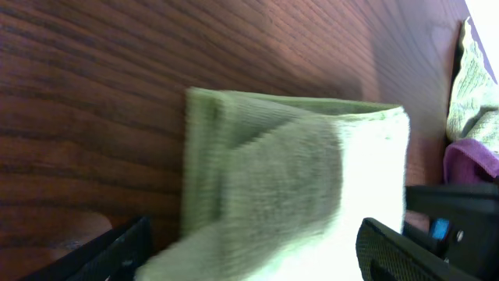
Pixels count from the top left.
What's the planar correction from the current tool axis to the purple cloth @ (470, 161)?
11.6 inches right and 3.9 inches down.
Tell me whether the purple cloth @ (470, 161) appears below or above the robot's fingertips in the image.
Above.
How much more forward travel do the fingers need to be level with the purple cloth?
8.7 inches.
